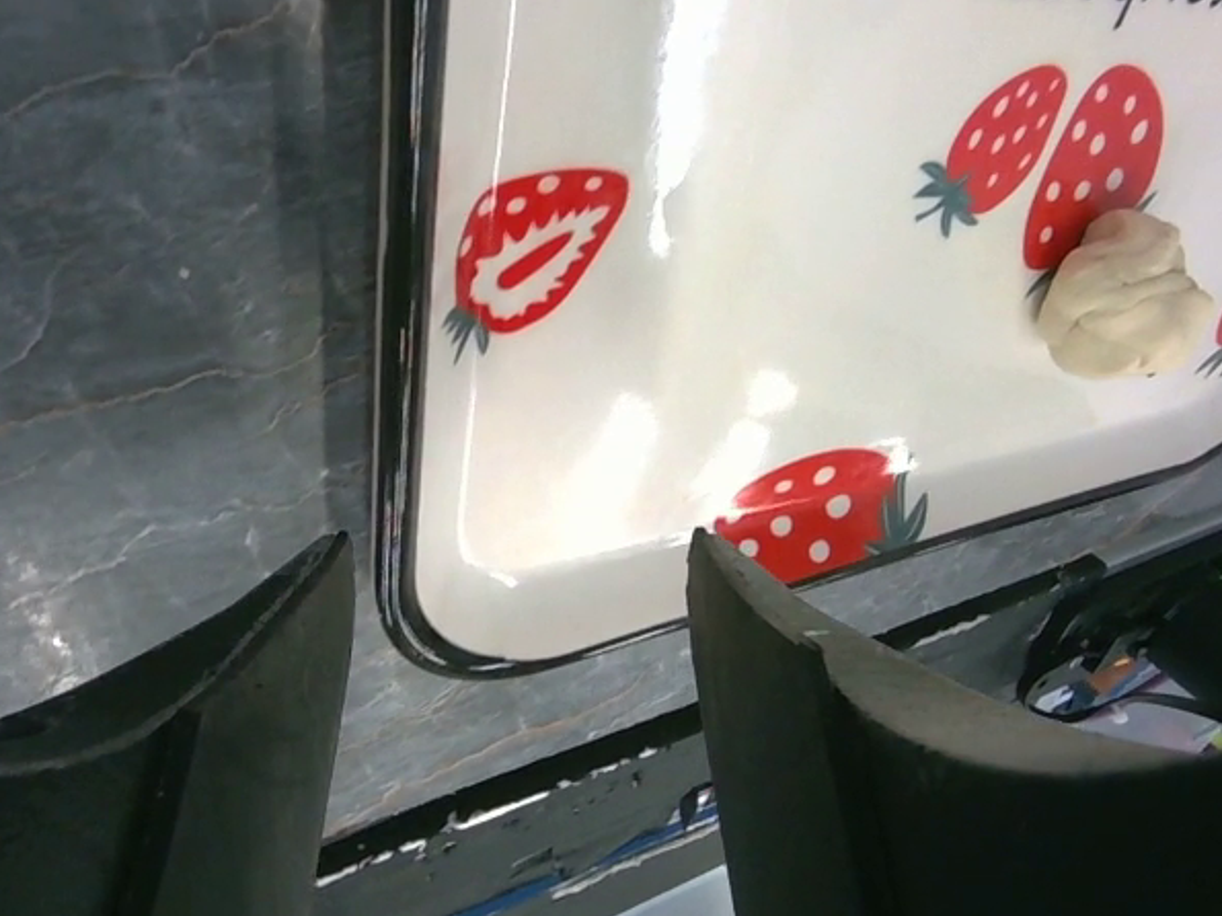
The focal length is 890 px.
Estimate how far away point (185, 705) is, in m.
0.080
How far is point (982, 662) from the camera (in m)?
0.401
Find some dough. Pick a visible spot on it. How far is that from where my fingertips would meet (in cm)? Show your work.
Where the fingertips would meet: at (521, 555), depth: about 14.9 cm
Dough: at (1122, 298), depth: about 22.4 cm
Forward = object depth - fingertip depth = 22.4 - 14.9 = 7.5 cm
Right of the fingertips: about 15.1 cm
Down from the fingertips: about -5.6 cm
Total distance = sqrt(forward^2 + right^2 + down^2) = sqrt(7.5^2 + 15.1^2 + (-5.6)^2) = 17.8 cm
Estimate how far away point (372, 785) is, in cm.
25.0
